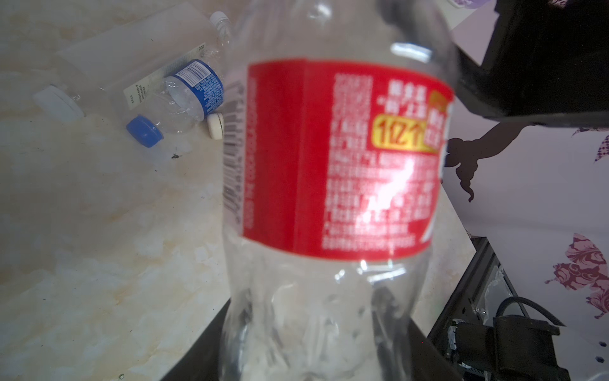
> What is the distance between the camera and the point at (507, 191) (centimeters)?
53.1 cm.
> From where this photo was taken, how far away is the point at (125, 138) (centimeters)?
24.7 cm.
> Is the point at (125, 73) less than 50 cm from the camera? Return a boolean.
True
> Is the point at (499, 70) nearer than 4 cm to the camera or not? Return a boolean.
False
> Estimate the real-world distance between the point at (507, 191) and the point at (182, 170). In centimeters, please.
70.9 cm.
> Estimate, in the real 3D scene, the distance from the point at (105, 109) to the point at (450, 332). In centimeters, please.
61.4 cm.
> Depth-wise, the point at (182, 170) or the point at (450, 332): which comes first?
The point at (182, 170).
